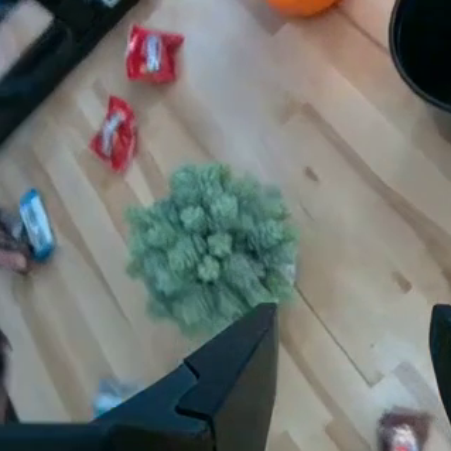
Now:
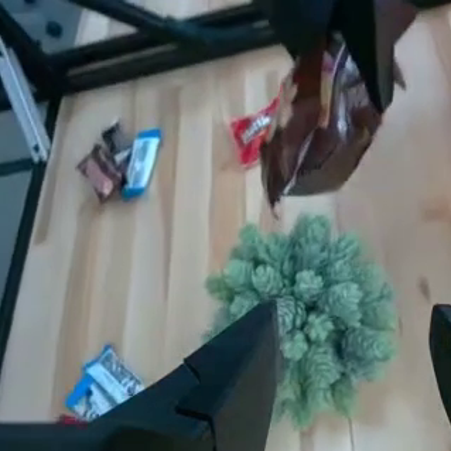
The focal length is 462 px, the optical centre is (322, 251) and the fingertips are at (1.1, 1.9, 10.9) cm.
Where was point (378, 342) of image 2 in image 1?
[270, 227]
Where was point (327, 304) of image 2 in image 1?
[216, 223]
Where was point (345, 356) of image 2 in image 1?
[259, 255]
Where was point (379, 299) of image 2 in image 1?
[254, 196]
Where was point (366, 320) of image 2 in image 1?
[257, 217]
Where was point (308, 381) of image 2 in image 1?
[239, 289]
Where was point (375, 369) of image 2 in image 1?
[287, 250]
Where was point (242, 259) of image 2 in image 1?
[135, 233]
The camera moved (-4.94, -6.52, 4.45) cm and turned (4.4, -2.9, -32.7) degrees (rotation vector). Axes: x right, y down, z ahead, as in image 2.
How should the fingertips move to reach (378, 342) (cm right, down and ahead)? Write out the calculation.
Same point in image 1: (270, 227)
Lens distortion: small
Without the rotation = (270, 227) rotated by (-4.4, 2.9, 32.7) degrees = (304, 243)
Shift in y = 243 - 342 = -99 px
Pixels from centre = 243 - 251 = -8 px
Depth = (focal length · move down - pixels from centre · move ahead) / shift = (462 · (-6.52) - (-8) · 4.45) / (-99) = (-3012.24 - (-35.6)) / (-99) = -2976.64 / (-99) = 30.1 cm
Right of the camera = (x - centre x) · depth / focal length = (378 - 322) · 30.1 / 462 = 3.6 cm
Down from the camera = (y - centre y) · depth / focal length = (342 - 251) · 30.1 / 462 = 5.9 cm
Offset = (right, down, depth) - fingertips = (3.6, 5.9, 30.1) - (1.1, 1.9, 10.9) = (2.5, 4.0, 19.2) cm
Between the fingers? no
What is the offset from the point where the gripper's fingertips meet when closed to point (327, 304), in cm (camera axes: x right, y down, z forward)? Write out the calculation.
Same point in image 1: (216, 223)
Lens distortion: small
Without the rotation = (216, 223) rotated by (-4.4, 2.9, 32.7) degrees = (261, 211)
Shift in y = 211 - 304 = -93 px
Pixels from centre = 211 - 251 = -40 px
Depth = (focal length · move down - pixels from centre · move ahead) / shift = (462 · (-6.52) - (-40) · 4.45) / (-93) = (-3012.24 - (-178)) / (-93) = -2834.24 / (-93) = 30.5 cm
Right of the camera = (x - centre x) · depth / focal length = (327 - 322) · 30.5 / 462 = 0.3 cm
Down from the camera = (y - centre y) · depth / focal length = (304 - 251) · 30.5 / 462 = 3.5 cm
Offset = (right, down, depth) - fingertips = (0.3, 3.5, 30.5) - (1.1, 1.9, 10.9) = (-0.8, 1.6, 19.6) cm
Between the fingers? no
